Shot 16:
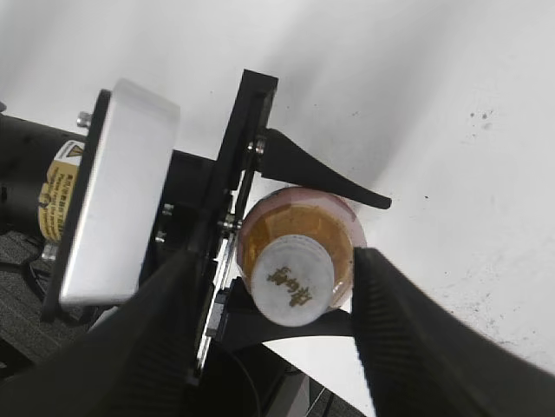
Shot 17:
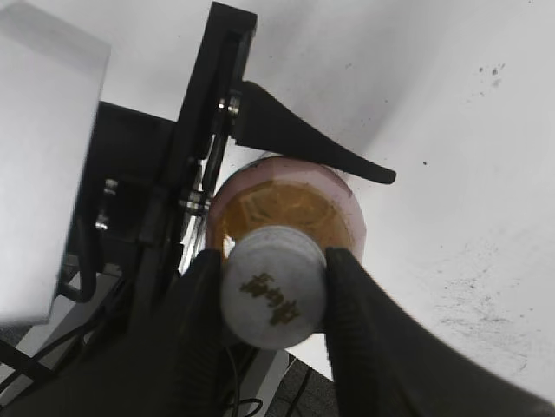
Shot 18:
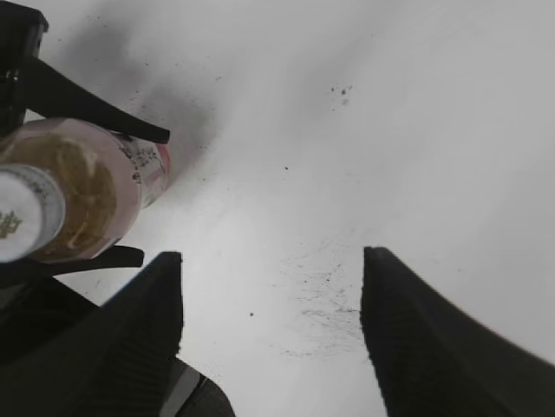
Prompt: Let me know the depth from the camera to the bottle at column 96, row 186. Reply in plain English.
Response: Approximately 19.3 cm.

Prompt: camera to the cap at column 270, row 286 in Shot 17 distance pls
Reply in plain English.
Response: About 11.2 cm.

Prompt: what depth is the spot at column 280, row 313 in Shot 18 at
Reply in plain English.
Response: 36.0 cm or so.

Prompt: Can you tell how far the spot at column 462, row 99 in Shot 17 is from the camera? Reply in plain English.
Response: It's roughly 29.9 cm from the lens.

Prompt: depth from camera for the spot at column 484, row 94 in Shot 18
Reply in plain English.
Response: It's 34.6 cm away.

